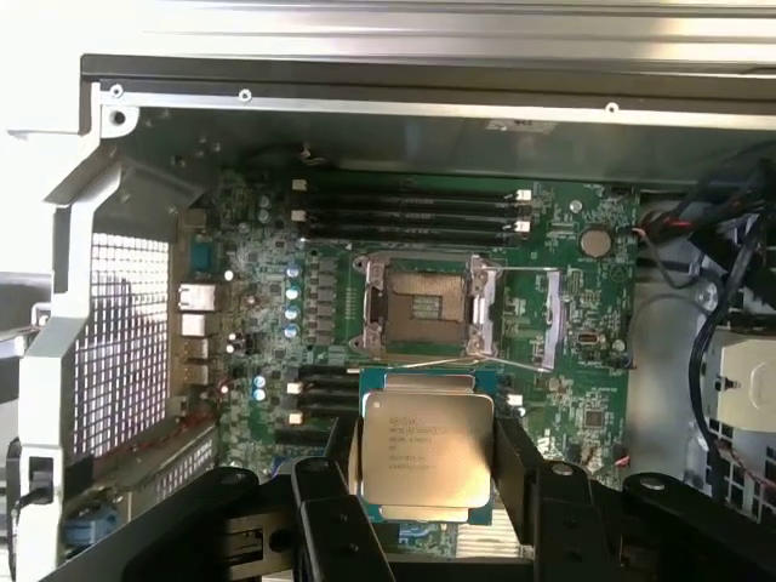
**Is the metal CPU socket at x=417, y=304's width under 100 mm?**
Yes

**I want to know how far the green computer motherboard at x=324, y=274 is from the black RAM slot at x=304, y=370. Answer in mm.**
~68 mm

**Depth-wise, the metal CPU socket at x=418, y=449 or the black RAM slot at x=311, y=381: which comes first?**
The closer one is the metal CPU socket.

